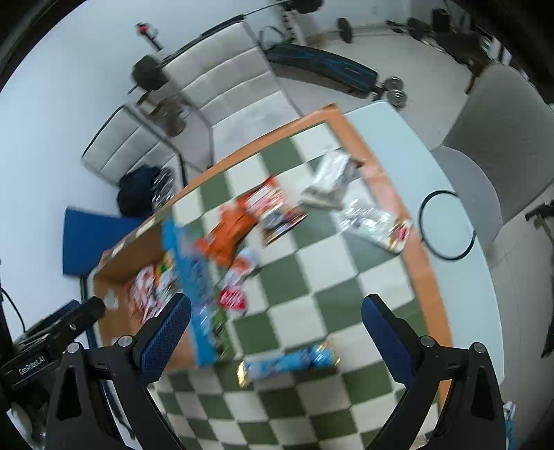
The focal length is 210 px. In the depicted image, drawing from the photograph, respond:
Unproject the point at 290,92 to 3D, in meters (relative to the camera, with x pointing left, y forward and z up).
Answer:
(-0.115, 1.369, 1.088)

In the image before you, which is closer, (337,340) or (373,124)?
(337,340)

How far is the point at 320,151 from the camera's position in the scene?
0.381 m

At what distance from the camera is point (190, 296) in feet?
0.962

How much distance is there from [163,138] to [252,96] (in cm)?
48.6

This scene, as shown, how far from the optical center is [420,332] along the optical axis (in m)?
0.259

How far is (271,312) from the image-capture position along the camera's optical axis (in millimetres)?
346

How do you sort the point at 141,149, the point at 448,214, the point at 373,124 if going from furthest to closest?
the point at 141,149 → the point at 373,124 → the point at 448,214

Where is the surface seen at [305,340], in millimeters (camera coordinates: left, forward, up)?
(-50, 317, -173)

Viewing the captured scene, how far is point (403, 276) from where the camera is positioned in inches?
11.39

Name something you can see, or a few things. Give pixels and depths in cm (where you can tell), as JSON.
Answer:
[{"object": "red-and-white packet", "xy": [235, 291], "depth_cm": 36.4}, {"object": "open cardboard box", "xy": [114, 325], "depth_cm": 39.6}, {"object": "blue wrapped bar", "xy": [287, 362], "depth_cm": 29.7}, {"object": "green-and-white checked cloth", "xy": [312, 298], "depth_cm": 33.0}, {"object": "black ring", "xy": [447, 225]}]

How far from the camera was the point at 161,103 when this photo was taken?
4.644 ft

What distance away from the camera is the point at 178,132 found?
5.482 ft

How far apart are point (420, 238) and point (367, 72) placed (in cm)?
144.1

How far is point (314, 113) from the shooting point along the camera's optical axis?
0.404 m

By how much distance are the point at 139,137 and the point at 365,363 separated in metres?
1.163

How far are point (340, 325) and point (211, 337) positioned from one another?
0.204 meters
